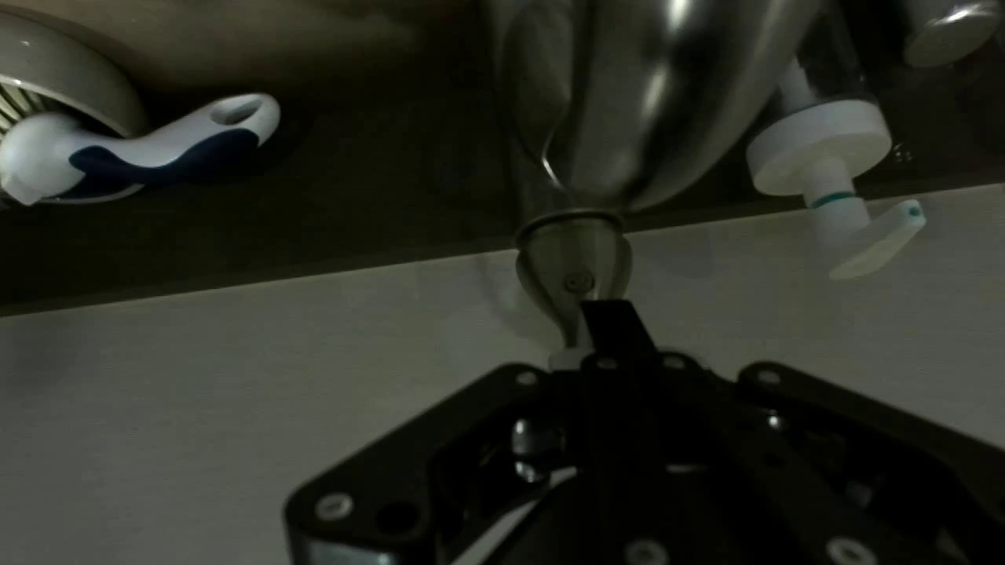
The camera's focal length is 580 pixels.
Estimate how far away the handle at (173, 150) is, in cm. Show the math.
Physical size ~ 2.9 cm
Edge pixels: (168, 125), (180, 180)
Size in pixels = sqrt((180 - 168)**2 + (180 - 125)**2) = 56 px
Depth = focal length * physical size / size in pixels = 580 * 2.9 / 56 = 30.0 cm
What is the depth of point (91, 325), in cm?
37.8
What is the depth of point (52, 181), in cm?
30.7
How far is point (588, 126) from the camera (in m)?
0.11
